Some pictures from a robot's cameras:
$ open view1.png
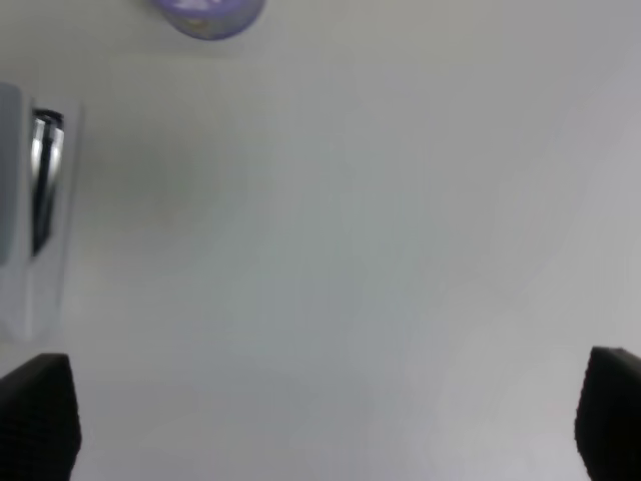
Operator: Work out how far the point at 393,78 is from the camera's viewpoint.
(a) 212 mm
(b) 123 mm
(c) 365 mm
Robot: c
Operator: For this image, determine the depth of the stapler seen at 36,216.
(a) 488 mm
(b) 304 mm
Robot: b
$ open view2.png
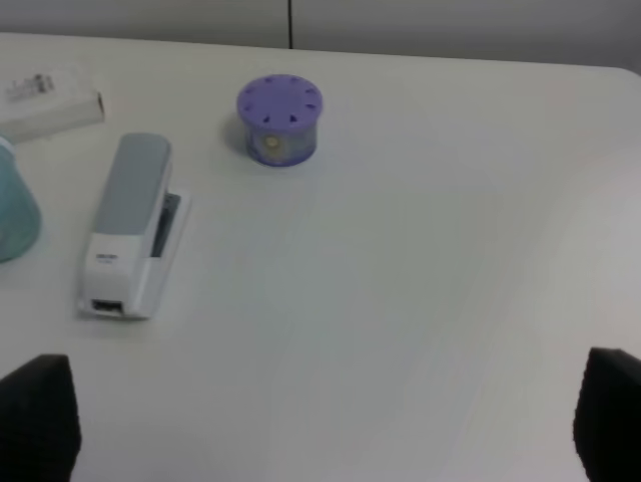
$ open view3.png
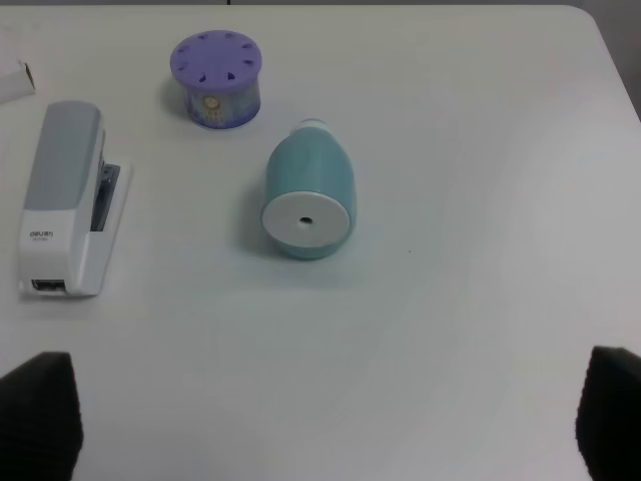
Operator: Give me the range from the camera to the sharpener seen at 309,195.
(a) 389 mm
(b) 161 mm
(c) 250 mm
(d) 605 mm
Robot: a
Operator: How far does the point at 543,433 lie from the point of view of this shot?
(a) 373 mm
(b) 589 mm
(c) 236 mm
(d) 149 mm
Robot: a
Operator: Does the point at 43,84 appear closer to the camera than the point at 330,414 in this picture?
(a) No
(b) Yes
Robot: a
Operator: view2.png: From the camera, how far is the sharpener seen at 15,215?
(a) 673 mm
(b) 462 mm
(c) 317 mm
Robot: b
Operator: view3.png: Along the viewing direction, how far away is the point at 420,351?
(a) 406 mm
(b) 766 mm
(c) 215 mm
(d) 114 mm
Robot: a
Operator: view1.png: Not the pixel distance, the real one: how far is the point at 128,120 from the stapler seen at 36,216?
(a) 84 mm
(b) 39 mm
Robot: a
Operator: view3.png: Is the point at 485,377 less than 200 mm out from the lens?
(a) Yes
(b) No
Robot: b
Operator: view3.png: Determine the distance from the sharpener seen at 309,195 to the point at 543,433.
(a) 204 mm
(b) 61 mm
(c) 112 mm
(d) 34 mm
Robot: a
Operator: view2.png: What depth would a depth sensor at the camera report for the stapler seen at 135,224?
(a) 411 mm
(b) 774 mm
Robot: a
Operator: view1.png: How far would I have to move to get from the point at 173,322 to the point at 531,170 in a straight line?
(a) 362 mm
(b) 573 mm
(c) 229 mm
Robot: c
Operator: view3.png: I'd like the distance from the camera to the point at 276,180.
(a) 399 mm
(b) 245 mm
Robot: a
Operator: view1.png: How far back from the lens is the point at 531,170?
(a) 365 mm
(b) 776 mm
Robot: a
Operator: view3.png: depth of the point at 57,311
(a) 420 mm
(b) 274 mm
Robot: a
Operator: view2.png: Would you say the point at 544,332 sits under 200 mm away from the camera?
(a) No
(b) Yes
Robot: a
